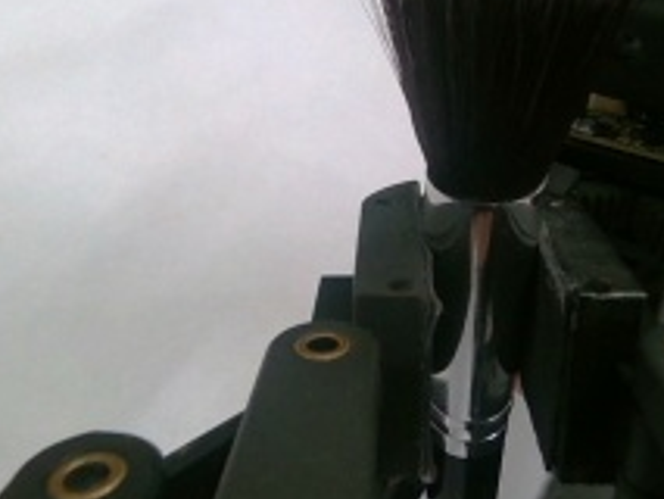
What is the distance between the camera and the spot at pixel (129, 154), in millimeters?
I'd say 268 mm.
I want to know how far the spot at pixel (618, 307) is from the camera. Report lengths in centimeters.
Its depth is about 7.3 cm.
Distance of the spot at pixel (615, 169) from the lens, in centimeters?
14.4 cm.
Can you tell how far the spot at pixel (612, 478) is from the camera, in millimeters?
The camera is 82 mm from the spot at pixel (612, 478).
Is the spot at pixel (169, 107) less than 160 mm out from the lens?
no
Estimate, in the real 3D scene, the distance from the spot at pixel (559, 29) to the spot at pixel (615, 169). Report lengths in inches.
Straight line: 3.2 in.
